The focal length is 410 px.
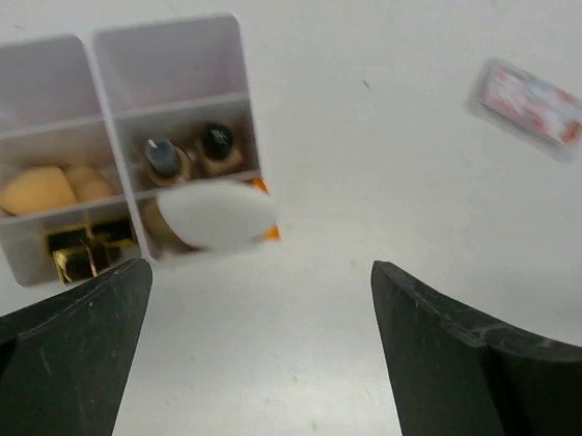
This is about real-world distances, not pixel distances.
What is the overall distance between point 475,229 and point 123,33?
0.341 meters

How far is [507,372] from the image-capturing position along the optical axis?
0.209 ft

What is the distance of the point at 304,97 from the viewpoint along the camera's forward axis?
0.392m

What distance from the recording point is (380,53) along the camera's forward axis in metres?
0.405

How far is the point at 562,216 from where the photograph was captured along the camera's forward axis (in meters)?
0.407

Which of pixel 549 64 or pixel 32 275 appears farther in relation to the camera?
pixel 549 64

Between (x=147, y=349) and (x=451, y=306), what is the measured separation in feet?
1.038

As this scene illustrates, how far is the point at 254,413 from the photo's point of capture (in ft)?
1.168

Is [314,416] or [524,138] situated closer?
[314,416]

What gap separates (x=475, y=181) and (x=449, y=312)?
34.3 centimetres

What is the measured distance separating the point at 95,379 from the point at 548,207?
432mm

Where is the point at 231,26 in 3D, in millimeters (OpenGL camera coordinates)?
(-38, 122, -259)

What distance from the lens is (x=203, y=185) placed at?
26.4cm

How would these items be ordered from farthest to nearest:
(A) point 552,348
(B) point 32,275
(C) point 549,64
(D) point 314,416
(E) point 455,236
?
(C) point 549,64 → (E) point 455,236 → (D) point 314,416 → (B) point 32,275 → (A) point 552,348

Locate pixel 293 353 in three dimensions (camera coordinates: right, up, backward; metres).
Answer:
(0.002, -0.122, -0.366)

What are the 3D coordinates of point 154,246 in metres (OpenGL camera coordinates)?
(-0.100, -0.021, -0.294)

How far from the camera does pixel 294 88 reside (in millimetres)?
392

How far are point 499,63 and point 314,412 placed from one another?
384 millimetres

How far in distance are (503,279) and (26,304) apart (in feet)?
1.440

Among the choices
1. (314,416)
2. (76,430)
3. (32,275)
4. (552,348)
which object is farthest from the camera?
(314,416)

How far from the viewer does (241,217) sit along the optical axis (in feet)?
0.869

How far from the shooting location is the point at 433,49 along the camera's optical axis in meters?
0.412

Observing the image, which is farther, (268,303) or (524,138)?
(524,138)
